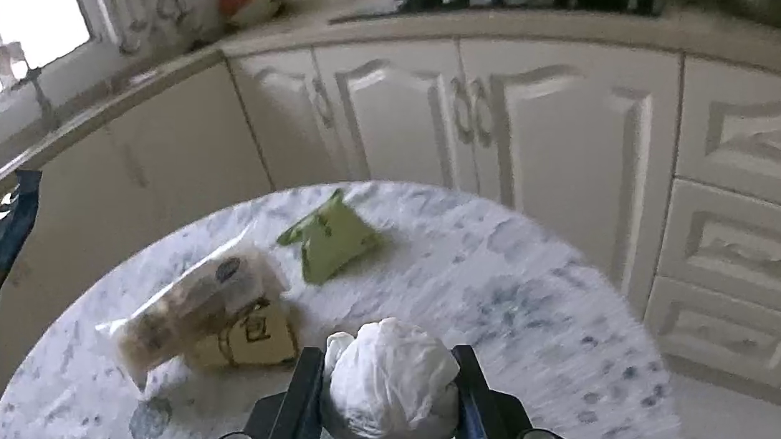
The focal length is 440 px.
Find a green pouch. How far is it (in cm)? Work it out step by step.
Location: (334, 235)
Edges: (302, 261), (358, 216)
Apparent size = √((358 − 302)² + (261 − 216)²) = 72 px
Real size ≈ 5.8 cm
Distance from the camera = focal length × real size ÷ apparent size = 440 × 5.8 ÷ 72 = 35.4 cm
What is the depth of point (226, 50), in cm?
112.9
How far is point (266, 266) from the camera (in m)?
0.295
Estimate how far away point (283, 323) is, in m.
0.286
